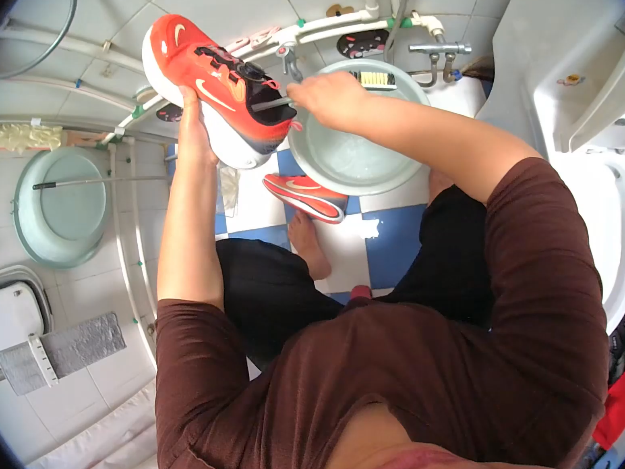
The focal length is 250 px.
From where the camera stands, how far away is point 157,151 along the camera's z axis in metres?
0.73

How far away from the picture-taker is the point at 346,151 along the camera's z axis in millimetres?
723

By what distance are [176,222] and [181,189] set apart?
0.04 m

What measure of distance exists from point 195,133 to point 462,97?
0.78 meters

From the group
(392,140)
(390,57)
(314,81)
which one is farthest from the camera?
(390,57)

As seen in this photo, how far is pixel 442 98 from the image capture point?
624mm

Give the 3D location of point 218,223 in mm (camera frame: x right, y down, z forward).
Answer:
(-356, -42, 892)

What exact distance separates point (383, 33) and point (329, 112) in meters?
0.40

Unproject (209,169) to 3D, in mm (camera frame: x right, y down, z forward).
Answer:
(-146, -91, 321)

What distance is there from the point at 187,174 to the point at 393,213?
0.57 metres

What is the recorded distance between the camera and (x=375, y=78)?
311mm

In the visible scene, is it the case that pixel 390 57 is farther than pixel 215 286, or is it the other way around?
pixel 390 57

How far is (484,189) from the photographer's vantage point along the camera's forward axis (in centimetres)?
21.5

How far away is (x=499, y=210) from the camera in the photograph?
19.2 cm

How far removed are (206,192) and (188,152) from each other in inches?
2.48

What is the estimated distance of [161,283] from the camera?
0.994 ft

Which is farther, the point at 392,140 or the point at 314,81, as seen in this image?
the point at 314,81

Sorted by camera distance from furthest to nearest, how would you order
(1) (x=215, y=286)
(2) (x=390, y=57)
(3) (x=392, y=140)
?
(2) (x=390, y=57) → (1) (x=215, y=286) → (3) (x=392, y=140)

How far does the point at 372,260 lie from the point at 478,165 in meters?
0.54

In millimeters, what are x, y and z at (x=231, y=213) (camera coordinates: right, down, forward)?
(-284, -71, 843)

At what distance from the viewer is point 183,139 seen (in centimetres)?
28.6

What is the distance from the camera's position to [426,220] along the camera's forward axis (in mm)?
406
